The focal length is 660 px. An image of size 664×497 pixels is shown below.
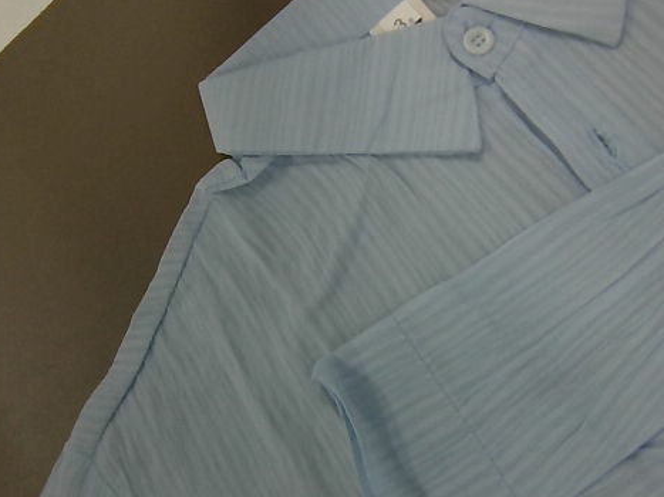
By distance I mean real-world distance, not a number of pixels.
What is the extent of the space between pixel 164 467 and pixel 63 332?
8.9cm

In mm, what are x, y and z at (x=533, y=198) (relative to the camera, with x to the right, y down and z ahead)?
(77, -19, 252)

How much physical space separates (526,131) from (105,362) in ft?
0.71

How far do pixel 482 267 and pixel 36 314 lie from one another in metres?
0.23

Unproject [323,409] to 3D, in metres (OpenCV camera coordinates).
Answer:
(-0.003, 0.065, 0.264)

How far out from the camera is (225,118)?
308 millimetres

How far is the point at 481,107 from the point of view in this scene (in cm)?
26.8

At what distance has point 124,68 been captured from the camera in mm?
346

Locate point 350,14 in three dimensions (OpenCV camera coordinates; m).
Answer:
(0.008, -0.105, 0.300)

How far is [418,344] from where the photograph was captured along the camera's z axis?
254 millimetres

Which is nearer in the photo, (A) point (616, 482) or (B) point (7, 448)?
(A) point (616, 482)

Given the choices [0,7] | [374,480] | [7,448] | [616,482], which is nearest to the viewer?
[616,482]

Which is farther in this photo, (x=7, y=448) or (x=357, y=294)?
(x=7, y=448)

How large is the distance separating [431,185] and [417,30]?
0.07 m

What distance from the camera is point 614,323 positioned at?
0.23m

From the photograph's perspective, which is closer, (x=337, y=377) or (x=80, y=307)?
(x=337, y=377)

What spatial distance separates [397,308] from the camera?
261 mm

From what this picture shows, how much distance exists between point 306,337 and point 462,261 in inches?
2.82

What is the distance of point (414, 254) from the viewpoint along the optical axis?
26.5 centimetres

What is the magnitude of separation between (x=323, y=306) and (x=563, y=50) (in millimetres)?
139

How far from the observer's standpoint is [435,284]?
0.26 metres

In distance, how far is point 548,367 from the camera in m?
0.24

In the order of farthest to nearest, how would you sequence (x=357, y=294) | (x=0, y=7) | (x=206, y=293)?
1. (x=0, y=7)
2. (x=206, y=293)
3. (x=357, y=294)
